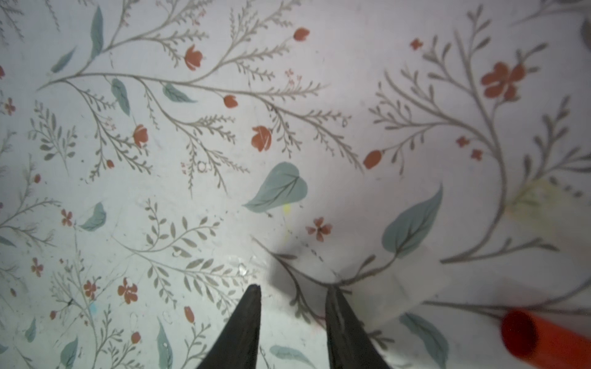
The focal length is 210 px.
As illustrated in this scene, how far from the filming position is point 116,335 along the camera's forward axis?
0.457 feet

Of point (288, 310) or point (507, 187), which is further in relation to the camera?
point (288, 310)

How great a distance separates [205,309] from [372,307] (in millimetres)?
91

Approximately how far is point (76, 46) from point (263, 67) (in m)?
0.132

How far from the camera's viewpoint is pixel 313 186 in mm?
96

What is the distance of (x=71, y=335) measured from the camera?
152mm

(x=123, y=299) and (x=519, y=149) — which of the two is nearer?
(x=519, y=149)

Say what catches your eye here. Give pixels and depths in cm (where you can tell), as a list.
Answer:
- blurred pale translucent pen cap (403, 284): 8.8 cm
- table mat (191, 192): 11.5 cm
- orange-red tube (543, 338)

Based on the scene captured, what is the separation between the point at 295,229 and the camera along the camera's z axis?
10.0 cm

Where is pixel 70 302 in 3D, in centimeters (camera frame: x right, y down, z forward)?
(-16.2, 8.4, 15.0)

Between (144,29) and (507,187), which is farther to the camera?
(144,29)

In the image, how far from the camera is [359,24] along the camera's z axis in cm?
8.7

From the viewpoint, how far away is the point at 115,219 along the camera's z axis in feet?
0.434

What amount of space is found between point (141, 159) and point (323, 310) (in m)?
0.129

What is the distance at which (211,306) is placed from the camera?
0.116 meters

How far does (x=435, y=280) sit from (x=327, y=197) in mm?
54

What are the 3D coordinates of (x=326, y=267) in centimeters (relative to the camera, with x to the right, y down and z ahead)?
(1.6, 3.9, 9.7)

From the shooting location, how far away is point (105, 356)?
5.66 inches
